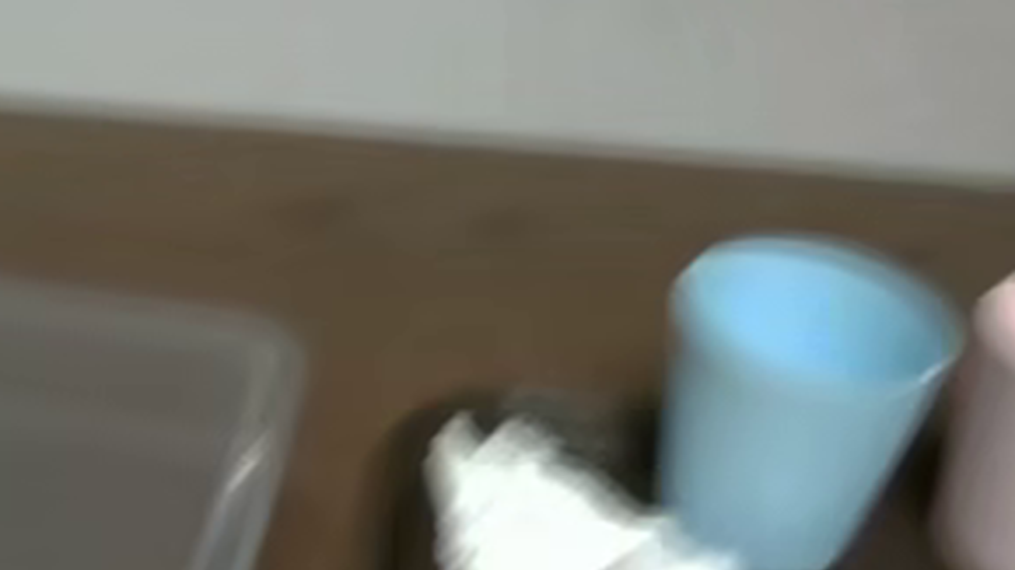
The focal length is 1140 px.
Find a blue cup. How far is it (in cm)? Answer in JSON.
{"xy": [813, 347], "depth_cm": 35.5}
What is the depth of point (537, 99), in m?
0.613
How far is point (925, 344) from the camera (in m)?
0.320
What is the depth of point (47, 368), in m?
0.269
